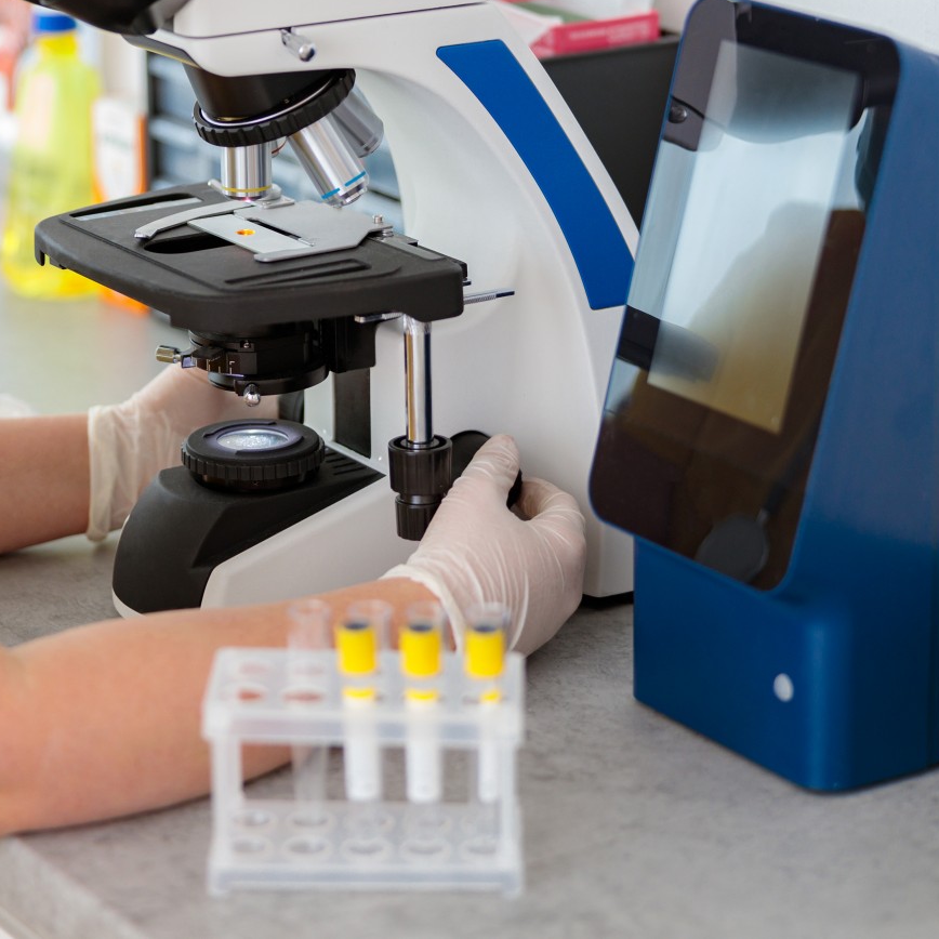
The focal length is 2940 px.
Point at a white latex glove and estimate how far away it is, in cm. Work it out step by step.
Position in the image: (503, 549)
Edges: (467, 467), (543, 643)
Span in the image = √((543 − 467)² + (643 − 467)²) = 192 px
Physical span ≈ 8.8 cm
Distance = focal length × physical span / span in the image = 2940 × 8.8 / 192 = 134.8 cm
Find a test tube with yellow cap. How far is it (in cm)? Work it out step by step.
Position in the image: (487, 695)
Edges: (487, 605), (487, 831)
Span in the image = 831 − 605 = 226 px
Physical span ≈ 9.1 cm
Distance = focal length × physical span / span in the image = 2940 × 9.1 / 226 = 118.4 cm
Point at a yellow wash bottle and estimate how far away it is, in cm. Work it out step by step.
Position in the image: (50, 157)
Edges: (37, 296), (63, 14)
Span in the image = √((63 − 37)² + (296 − 14)²) = 283 px
Physical span ≈ 20.8 cm
Distance = focal length × physical span / span in the image = 2940 × 20.8 / 283 = 216.1 cm
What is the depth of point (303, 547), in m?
1.39
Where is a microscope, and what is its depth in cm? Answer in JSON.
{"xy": [326, 260], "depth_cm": 137.0}
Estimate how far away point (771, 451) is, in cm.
124.3
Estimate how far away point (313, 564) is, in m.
1.40
